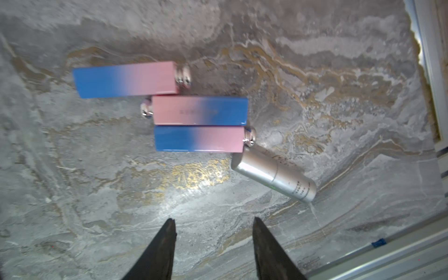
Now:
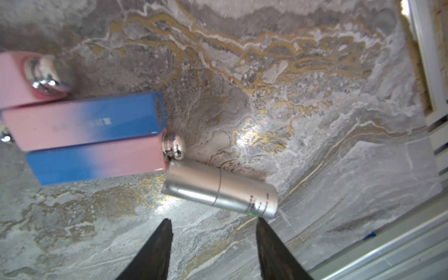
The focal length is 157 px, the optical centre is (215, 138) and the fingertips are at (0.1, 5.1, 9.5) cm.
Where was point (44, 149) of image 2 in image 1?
[168, 125]
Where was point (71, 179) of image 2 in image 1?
[177, 148]
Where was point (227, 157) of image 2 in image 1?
[278, 152]
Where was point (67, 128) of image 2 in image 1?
[188, 113]
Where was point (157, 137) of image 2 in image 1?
[243, 127]
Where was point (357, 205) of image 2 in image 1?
[373, 209]
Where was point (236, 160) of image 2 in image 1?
[284, 156]
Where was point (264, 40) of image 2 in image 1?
[320, 72]
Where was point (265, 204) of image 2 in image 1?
[307, 191]
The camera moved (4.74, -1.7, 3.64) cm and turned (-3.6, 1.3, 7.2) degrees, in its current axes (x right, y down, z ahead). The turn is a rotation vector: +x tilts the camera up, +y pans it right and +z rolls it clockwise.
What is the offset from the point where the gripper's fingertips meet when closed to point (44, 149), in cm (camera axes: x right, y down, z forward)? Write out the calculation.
Same point in image 1: (168, 125)
Lens distortion: small
Corrected for the turn = (168, 125) rotated by (3.6, -1.3, -7.2) degrees = (162, 121)
Parallax in x = 162 - 44 = 118 px
Pixels from centre = 162 - 215 = -53 px
Depth = (focal length * move right - pixels from centre * move ahead) / parallax = (157 * 4.74 - (-53) * 3.64) / 118 = (744.18 - (-192.92)) / 118 = 937.1 / 118 = 7.9 cm
Right of the camera = (x - centre x) * depth / focal length = (44 - 215) * 7.9 / 157 = -8.6 cm
Down from the camera = (y - centre y) * depth / focal length = (149 - 138) * 7.9 / 157 = 0.6 cm
From the fingertips = (right, down, depth) - fingertips = (-8.6, 0.6, 7.9) - (0.1, 5.1, 9.5) = (-8.7, -4.5, -1.6) cm
If I closed now, would that point be between the fingertips? no
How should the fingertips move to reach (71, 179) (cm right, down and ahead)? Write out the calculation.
Same point in image 1: (177, 148)
Lens distortion: small
Corrected for the turn = (177, 148) rotated by (3.6, -1.3, -7.2) degrees = (174, 143)
Parallax in x = 174 - 71 = 103 px
Pixels from centre = 174 - 215 = -41 px
Depth = (focal length * move right - pixels from centre * move ahead) / parallax = (157 * 4.74 - (-41) * 3.64) / 103 = (744.18 - (-149.24)) / 103 = 893.42 / 103 = 8.7 cm
Right of the camera: about -8.0 cm
Down from the camera: about 2.1 cm
From the fingertips = (right, down, depth) - fingertips = (-8.0, 2.1, 8.7) - (0.1, 5.1, 9.5) = (-8.1, -3.0, -0.8) cm
If I closed now, would that point be between the fingertips? no
